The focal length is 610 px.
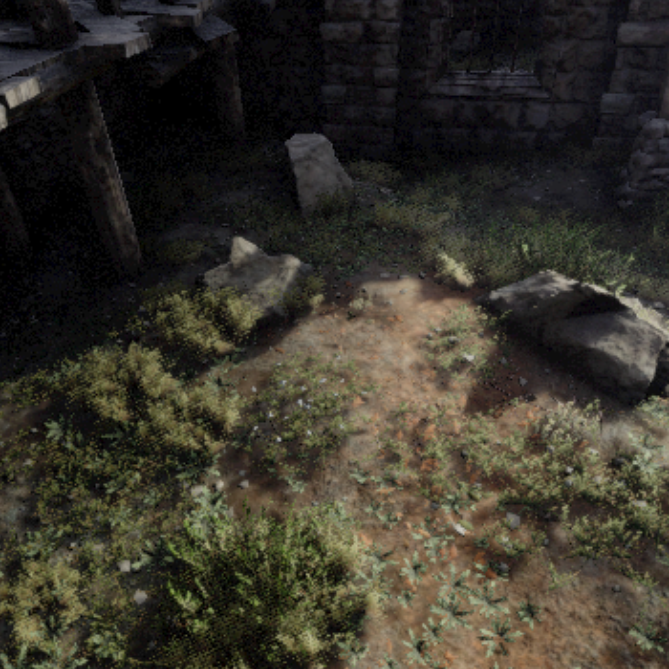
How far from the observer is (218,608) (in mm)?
3924

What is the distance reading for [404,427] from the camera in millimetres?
5351

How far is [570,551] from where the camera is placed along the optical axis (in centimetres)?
428

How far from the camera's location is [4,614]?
13.2ft

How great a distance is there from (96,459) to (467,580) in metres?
3.29

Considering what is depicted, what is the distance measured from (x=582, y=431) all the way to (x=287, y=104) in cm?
947

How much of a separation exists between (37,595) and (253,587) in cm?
172

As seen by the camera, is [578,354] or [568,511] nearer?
[568,511]

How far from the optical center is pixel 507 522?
4525mm

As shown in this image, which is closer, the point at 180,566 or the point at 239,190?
the point at 180,566

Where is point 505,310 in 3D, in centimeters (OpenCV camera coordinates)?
(168, -19, 647)

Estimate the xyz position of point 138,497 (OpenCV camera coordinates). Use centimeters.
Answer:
(-169, 141, 496)

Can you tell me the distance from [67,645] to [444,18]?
11.2m

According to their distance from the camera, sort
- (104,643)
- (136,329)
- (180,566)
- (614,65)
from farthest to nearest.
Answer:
(614,65) → (136,329) → (180,566) → (104,643)

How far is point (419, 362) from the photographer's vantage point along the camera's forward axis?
19.8 ft

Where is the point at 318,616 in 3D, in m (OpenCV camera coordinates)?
(-0.11, 1.89, 3.89)

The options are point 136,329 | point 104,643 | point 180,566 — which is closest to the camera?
point 104,643

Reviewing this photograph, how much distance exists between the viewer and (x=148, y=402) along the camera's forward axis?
5763 millimetres

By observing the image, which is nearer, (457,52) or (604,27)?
(604,27)

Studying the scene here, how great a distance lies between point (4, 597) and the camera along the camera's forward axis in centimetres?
412

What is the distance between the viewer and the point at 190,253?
311 inches

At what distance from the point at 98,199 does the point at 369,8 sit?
6412 mm

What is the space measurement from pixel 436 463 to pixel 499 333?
181 cm
